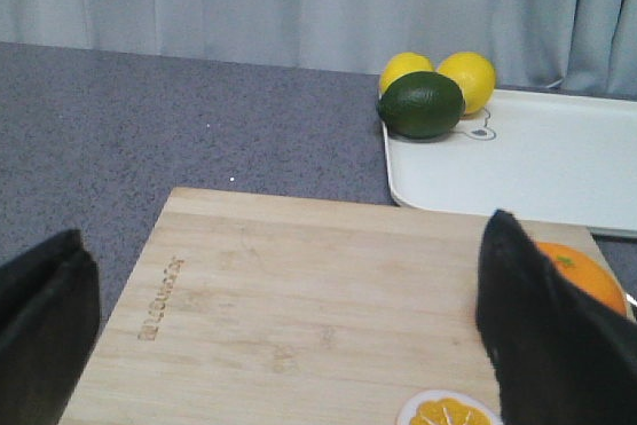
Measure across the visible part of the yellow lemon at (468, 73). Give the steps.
Real size ~ 6.2 cm
Opposite edges: (456, 54), (486, 101)
Size in pixels = sqrt((486 - 456)**2 + (101 - 54)**2) = 56 px
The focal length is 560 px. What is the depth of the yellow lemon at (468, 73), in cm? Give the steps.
Depth = focal length * real size / size in pixels = 560 * 6.2 / 56 = 62.0 cm
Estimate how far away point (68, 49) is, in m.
0.742
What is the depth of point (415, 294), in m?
0.364
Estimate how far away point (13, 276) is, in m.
0.079
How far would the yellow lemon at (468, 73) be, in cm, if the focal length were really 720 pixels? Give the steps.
Depth = focal length * real size / size in pixels = 720 * 6.2 / 56 = 79.7 cm
